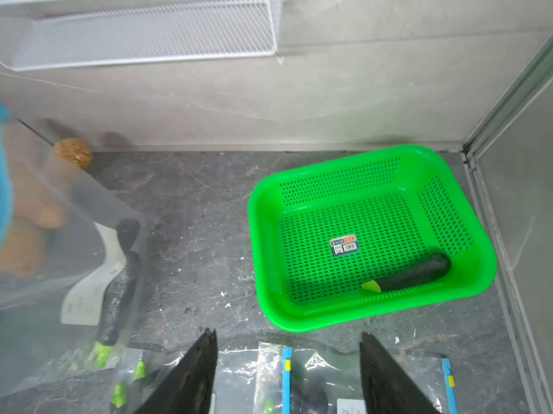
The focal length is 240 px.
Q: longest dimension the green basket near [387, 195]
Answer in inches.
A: It comes to about 14.8 in.
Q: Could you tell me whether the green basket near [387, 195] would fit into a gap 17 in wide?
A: yes
